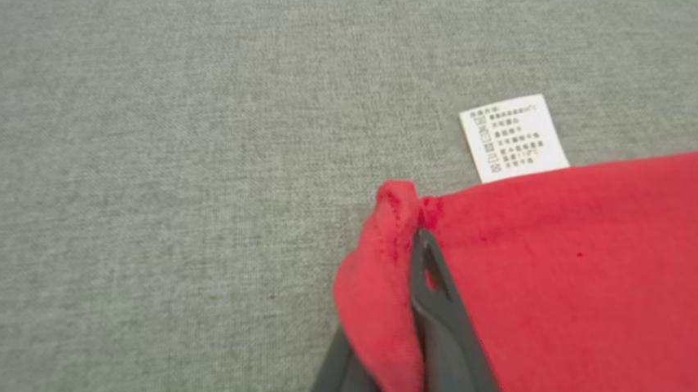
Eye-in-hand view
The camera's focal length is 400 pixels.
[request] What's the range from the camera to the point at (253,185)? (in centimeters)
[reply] Around 11.1 centimeters
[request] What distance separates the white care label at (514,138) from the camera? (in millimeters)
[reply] Around 113 millimeters
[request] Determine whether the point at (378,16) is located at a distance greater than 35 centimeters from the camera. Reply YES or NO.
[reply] NO
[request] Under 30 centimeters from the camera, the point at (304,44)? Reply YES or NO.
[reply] YES
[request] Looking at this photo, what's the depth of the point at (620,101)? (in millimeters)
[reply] Around 119 millimeters
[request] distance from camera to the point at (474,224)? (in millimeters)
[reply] Around 97 millimeters
